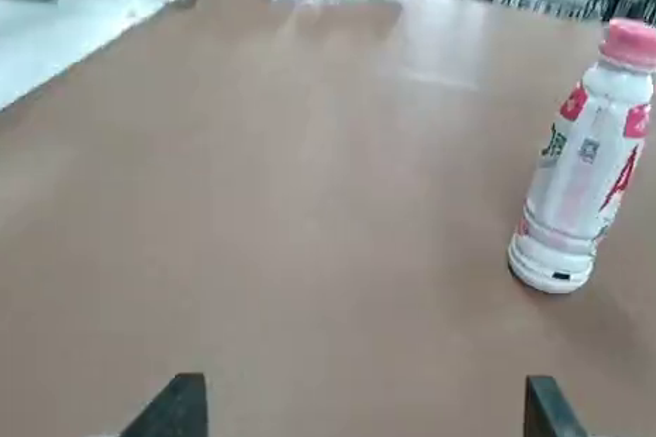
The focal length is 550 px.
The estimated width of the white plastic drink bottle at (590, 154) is 6.2 cm.
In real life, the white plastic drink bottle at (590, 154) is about 20.2 cm long.
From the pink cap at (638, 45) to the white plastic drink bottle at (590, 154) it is 7.5 cm.
